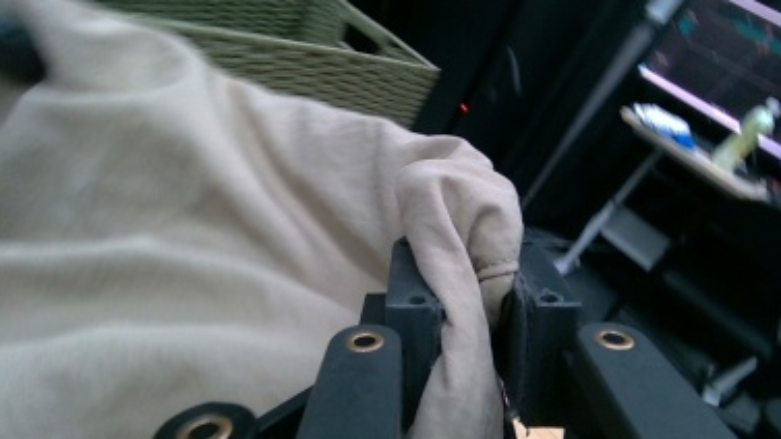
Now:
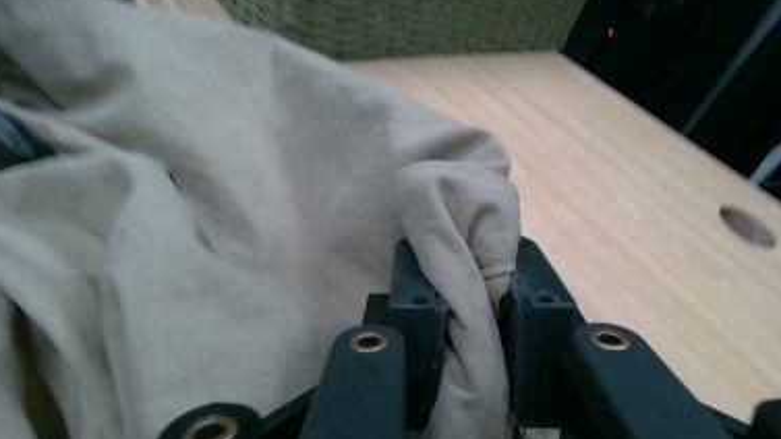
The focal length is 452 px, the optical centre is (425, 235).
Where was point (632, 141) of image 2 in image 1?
hidden
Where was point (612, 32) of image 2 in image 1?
[465, 107]
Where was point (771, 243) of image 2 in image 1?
hidden
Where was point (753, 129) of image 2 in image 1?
[577, 201]
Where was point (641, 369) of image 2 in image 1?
on the gripper
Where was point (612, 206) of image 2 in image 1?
hidden
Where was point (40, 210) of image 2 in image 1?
out of view
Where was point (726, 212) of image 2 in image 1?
hidden
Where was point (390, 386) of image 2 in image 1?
on the gripper
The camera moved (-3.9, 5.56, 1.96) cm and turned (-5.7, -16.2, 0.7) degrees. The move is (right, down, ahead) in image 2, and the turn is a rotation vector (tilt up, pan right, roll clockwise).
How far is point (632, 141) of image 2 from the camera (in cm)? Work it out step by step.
In image 1: hidden, so can't triangulate
Depth by eye ≈ 42.8 cm
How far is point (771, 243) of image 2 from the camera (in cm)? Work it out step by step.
In image 1: hidden, so can't triangulate
Depth by eye ≈ 36.6 cm
